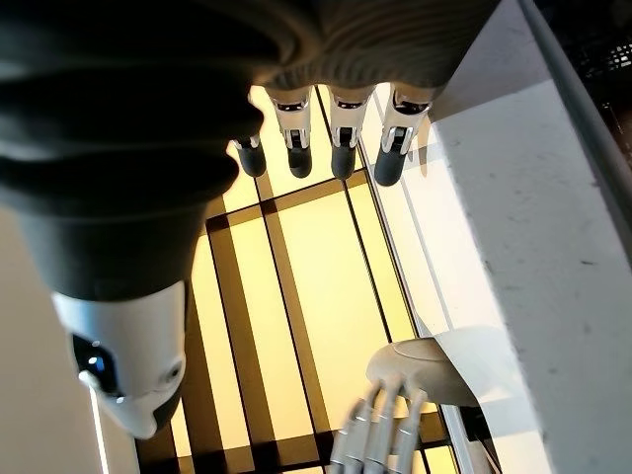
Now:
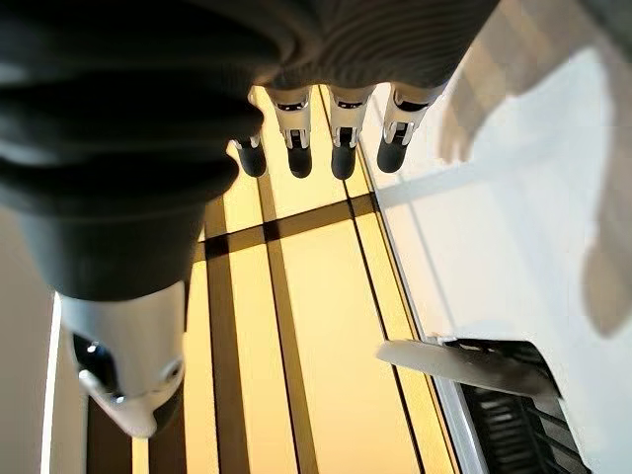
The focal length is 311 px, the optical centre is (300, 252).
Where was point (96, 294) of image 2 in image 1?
on the gripper
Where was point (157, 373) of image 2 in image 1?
on the gripper
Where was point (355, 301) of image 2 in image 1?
[351, 269]
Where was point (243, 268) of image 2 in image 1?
[244, 239]
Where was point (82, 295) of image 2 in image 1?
on the gripper
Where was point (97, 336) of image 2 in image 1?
on the gripper
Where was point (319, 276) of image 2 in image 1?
[317, 247]
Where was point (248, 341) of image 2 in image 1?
[256, 308]
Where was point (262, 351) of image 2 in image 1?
[269, 316]
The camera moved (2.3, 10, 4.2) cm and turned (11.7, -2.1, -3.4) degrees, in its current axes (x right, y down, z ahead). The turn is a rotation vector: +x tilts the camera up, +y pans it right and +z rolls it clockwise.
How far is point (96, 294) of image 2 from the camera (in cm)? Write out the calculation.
Match in image 1: it moves with the camera, so can't triangulate
Estimated depth: about 6.7 cm
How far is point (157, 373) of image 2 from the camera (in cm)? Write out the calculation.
Match in image 1: it moves with the camera, so can't triangulate
Estimated depth: about 8.6 cm
